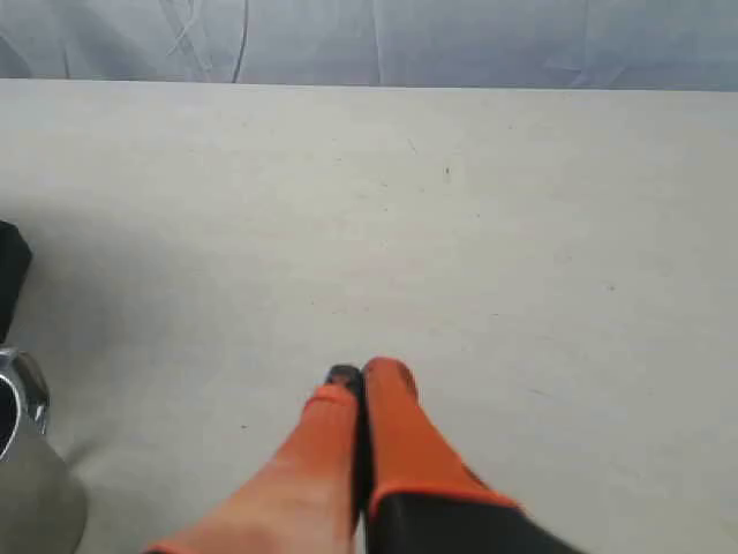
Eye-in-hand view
dist the spot at pixel (x=261, y=316) to the spot at pixel (x=332, y=396), in centimeters? Answer: 29.1
Of the spot at pixel (x=165, y=192) and the spot at pixel (x=149, y=407), which has the smaller depth? Answer: spot at pixel (x=149, y=407)
I need to know: is the spot at pixel (x=261, y=316) nearer the camera than the spot at pixel (x=461, y=180) is? Return a boolean. Answer: True
depth of the spot at pixel (x=582, y=244)
[centimeters] Answer: 40.7
Judge whether the spot at pixel (x=98, y=277) lies more than 28 cm away from the camera. Return a boolean. Answer: True
The spot at pixel (x=332, y=396) — depth, in centimeters? Answer: 9.7
I'm wondering how far the spot at pixel (x=461, y=180) is from the spot at pixel (x=165, y=192). [centimeters] Answer: 26.8
The spot at pixel (x=98, y=277) from the spot at pixel (x=582, y=244), distance, in centimeters? Answer: 35.8
